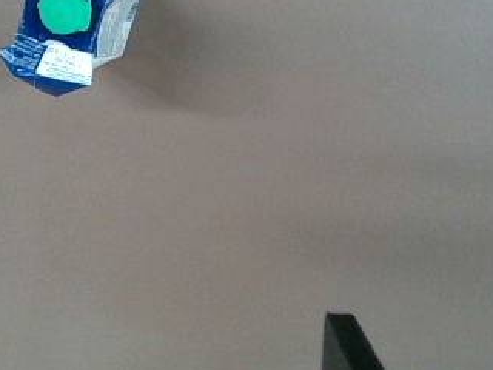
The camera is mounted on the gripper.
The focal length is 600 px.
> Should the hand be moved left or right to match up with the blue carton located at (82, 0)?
left
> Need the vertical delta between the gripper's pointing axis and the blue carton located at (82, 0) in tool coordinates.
up 4.1 inches
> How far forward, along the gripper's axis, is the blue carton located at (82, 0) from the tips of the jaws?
approximately 9.2 inches
